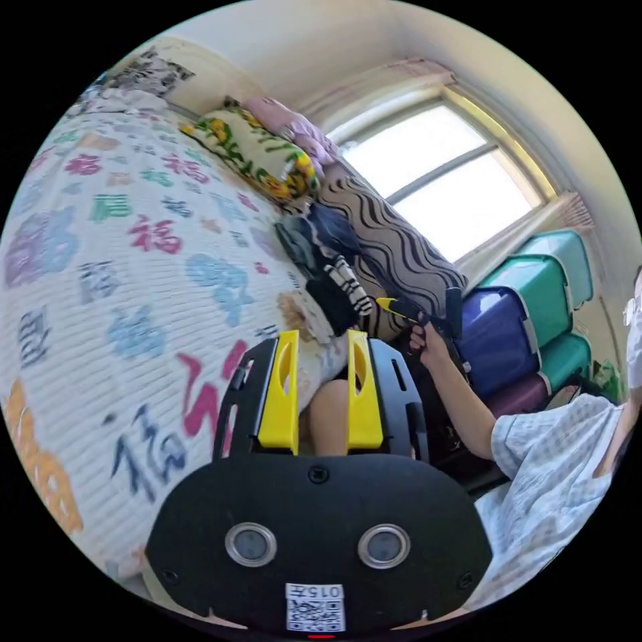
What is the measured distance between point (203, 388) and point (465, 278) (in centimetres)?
114.0

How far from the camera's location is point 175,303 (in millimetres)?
235

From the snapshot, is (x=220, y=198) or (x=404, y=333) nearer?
(x=220, y=198)

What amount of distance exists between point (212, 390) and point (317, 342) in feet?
1.09

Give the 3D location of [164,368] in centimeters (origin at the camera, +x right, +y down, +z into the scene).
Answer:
(-19.9, 5.0, 18.2)

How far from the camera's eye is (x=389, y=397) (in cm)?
7.6

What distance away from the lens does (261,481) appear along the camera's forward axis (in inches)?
1.69

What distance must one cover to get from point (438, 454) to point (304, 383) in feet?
2.36

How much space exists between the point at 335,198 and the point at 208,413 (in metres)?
1.15

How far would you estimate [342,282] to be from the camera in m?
0.50

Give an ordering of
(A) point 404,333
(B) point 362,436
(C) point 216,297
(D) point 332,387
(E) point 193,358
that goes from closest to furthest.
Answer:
1. (B) point 362,436
2. (E) point 193,358
3. (C) point 216,297
4. (D) point 332,387
5. (A) point 404,333

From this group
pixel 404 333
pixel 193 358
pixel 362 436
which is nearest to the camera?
pixel 362 436

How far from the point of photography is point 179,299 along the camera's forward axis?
0.24 meters

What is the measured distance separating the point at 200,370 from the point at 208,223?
14.92 inches

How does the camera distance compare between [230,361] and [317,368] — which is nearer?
[230,361]

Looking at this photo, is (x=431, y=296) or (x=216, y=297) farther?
(x=431, y=296)

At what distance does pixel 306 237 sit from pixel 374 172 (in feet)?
3.59

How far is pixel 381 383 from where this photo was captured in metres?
0.08

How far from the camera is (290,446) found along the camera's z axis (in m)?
0.06

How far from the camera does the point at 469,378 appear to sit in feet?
1.96

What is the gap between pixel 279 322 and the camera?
1.414 feet

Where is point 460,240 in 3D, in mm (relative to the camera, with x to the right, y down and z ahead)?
(1029, -662, 1101)

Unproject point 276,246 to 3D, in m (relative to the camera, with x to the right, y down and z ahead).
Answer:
(-0.176, -0.305, 0.649)
